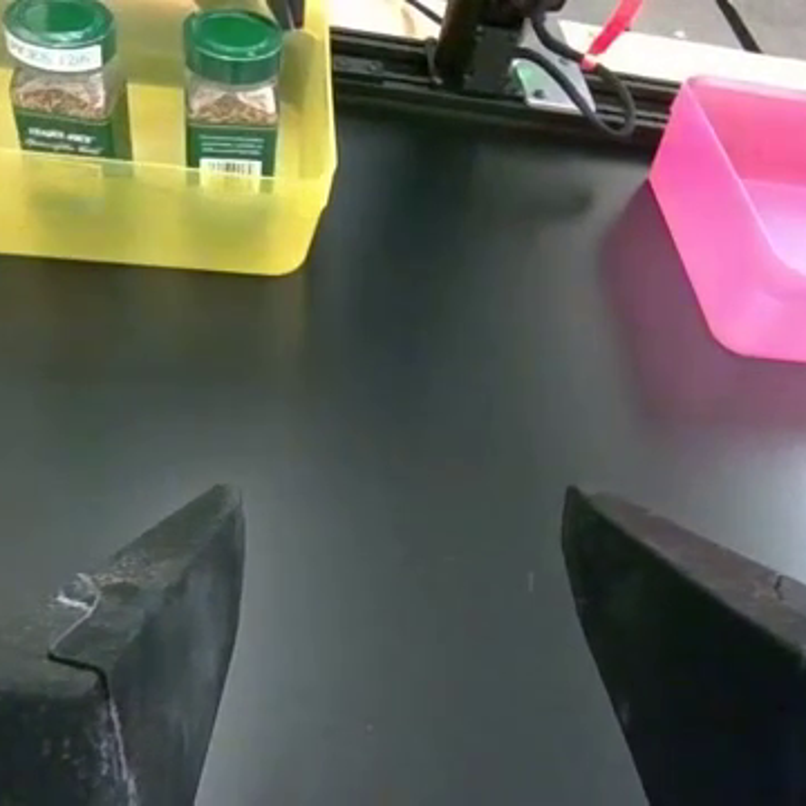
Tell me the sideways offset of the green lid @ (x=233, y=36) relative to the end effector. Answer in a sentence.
For the fingers to line up with the green lid @ (x=233, y=36), the hand should shift 6.2 centimetres to the left.
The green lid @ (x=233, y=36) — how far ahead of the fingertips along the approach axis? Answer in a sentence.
The forward distance from the fingertips along the approach axis to the green lid @ (x=233, y=36) is 25.6 centimetres.
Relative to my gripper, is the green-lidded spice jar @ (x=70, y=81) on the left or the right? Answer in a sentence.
To grasp the green-lidded spice jar @ (x=70, y=81), the jaws have to slide left.
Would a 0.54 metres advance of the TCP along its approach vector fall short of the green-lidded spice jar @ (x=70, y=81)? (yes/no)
No
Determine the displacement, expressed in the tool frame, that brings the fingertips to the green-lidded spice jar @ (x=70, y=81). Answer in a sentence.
The hand-frame displacement from the fingertips to the green-lidded spice jar @ (x=70, y=81) is 12.8 centimetres to the left, 7.4 centimetres up and 23.4 centimetres forward.
